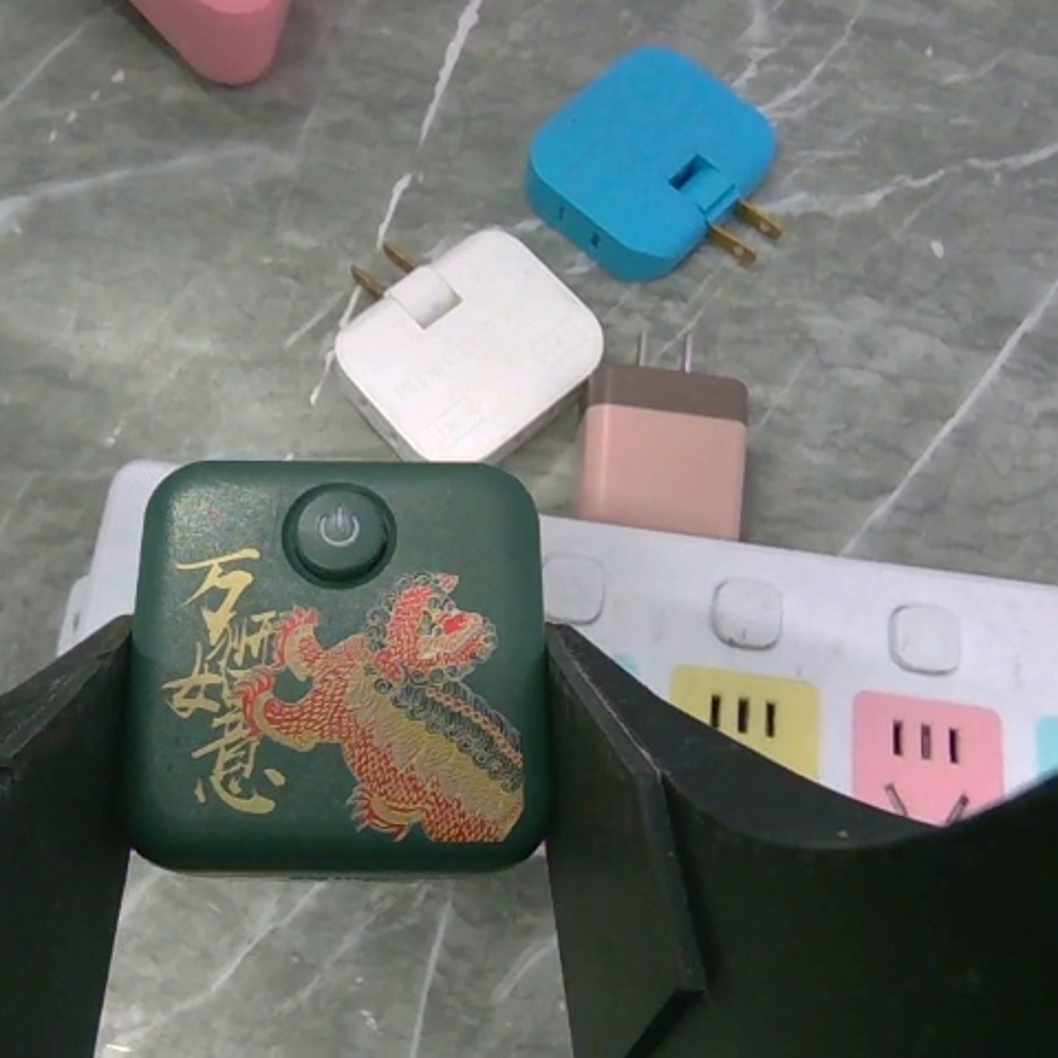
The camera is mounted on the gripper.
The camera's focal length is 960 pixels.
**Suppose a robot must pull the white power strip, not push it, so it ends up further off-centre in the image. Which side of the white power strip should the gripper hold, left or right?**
right

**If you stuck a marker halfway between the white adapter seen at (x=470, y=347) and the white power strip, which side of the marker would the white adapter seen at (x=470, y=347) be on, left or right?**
left

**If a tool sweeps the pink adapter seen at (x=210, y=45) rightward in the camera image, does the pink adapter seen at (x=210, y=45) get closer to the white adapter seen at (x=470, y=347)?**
yes

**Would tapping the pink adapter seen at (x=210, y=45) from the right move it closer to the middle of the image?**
no

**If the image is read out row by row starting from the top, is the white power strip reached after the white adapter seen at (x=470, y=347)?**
yes

